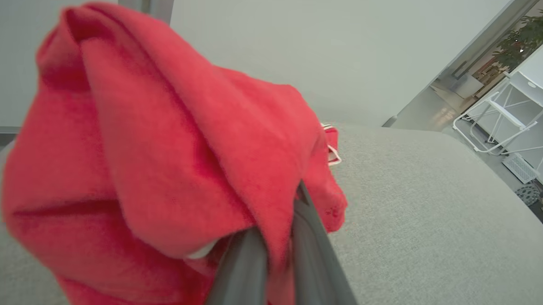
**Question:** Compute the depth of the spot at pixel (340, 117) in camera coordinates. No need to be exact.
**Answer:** 81 cm

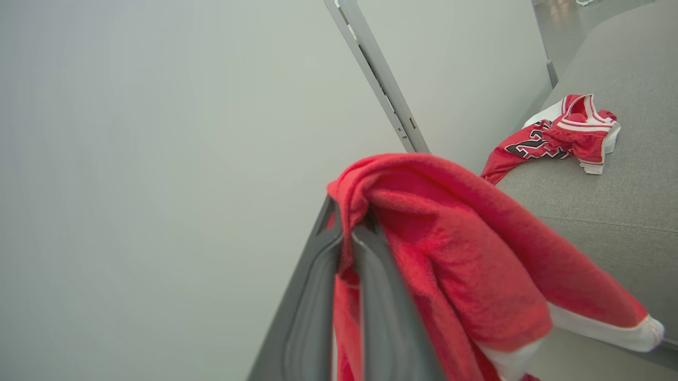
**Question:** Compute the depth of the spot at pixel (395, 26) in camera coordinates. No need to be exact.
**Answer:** 67 cm

